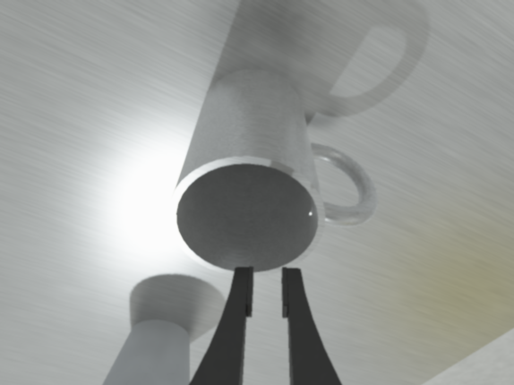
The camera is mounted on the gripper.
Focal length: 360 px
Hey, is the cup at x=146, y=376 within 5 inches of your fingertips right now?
Nope
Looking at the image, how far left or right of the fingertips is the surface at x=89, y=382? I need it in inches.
Left 8.7 inches
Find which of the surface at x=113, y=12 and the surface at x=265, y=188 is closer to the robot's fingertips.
The surface at x=265, y=188
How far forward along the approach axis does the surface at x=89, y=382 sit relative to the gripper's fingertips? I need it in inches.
5.3 inches
